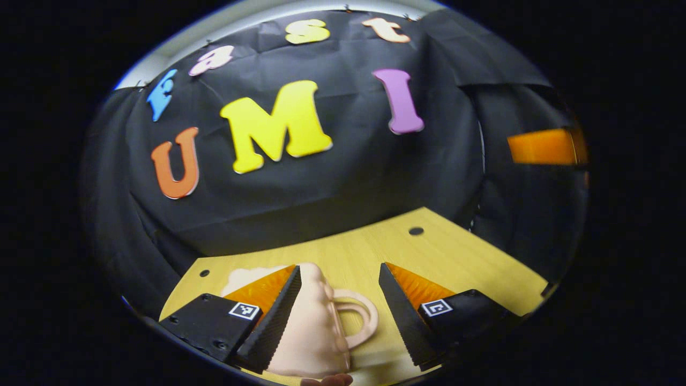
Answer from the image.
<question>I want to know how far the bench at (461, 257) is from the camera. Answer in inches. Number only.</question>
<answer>13.1</answer>
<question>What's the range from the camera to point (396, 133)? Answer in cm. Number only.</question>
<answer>50.3</answer>
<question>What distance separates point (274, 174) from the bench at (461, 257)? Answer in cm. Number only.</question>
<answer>59.8</answer>
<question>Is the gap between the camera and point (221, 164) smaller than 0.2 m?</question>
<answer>no</answer>
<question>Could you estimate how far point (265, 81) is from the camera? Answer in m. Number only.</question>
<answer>0.400</answer>
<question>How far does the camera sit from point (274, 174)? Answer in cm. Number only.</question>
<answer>49.5</answer>
